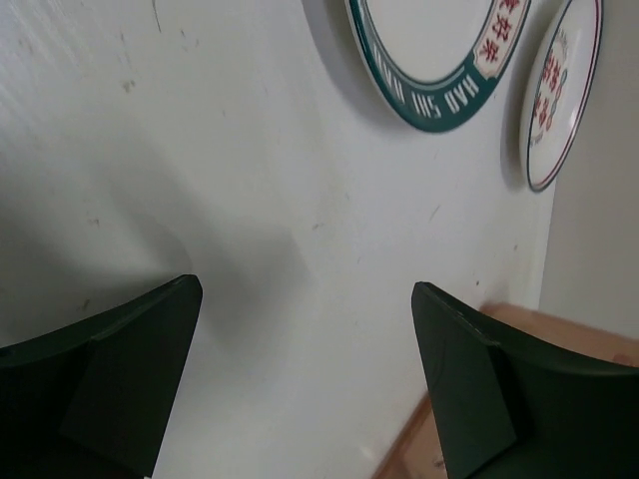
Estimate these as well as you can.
Estimate the camera's range to the teal-rimmed plate. Answer: Around 22.4cm.
Which has the lower depth value, the point at 364,293 or the point at 560,382? Answer: The point at 560,382.
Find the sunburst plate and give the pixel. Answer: No sunburst plate in view.
The point at 56,196 or the point at 588,184: which one is farther away from the camera? Answer: The point at 588,184.
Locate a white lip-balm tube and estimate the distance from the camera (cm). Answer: No white lip-balm tube in this image.
